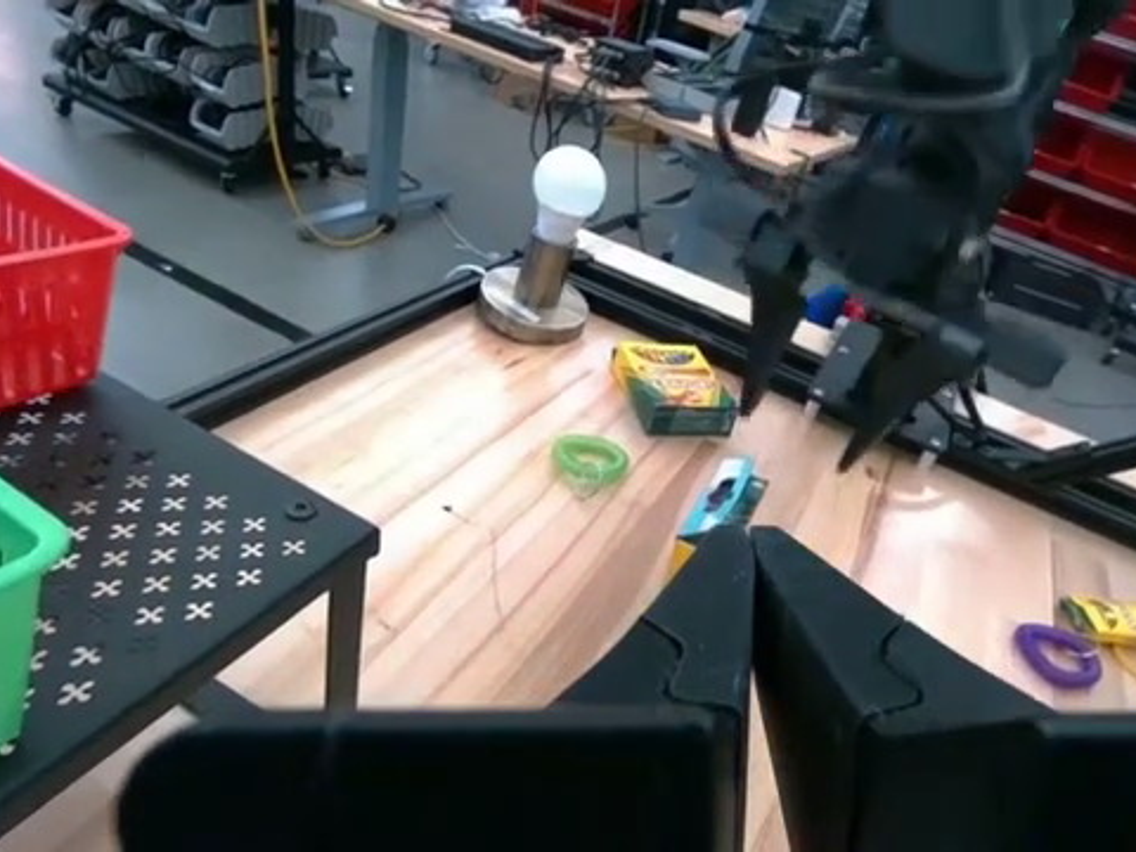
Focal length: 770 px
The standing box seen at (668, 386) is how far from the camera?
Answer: approximately 59.5 cm
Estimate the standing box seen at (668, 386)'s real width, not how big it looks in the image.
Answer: approximately 8.3 cm
